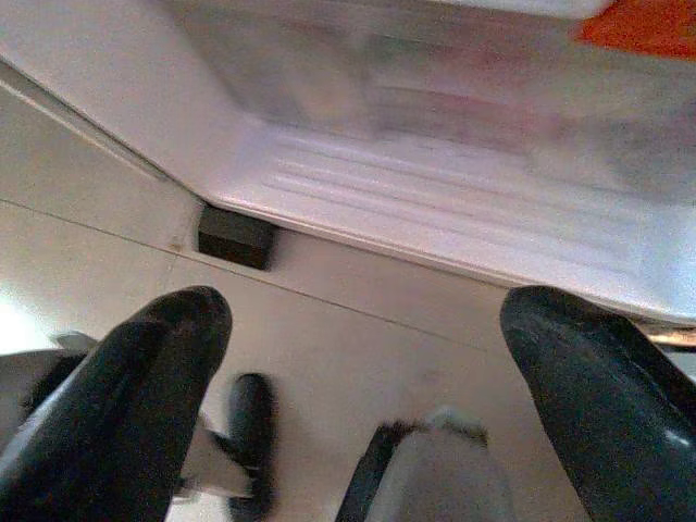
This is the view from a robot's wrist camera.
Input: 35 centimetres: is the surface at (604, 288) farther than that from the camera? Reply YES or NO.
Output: YES.
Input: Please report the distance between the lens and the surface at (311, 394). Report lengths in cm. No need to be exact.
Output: 60 centimetres.
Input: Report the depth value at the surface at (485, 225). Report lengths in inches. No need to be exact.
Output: 19 inches.
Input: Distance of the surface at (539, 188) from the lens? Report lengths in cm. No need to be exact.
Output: 46 centimetres.
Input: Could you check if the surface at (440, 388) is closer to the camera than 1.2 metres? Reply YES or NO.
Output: YES.
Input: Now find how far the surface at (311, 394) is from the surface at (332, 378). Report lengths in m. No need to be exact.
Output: 0.03 metres.
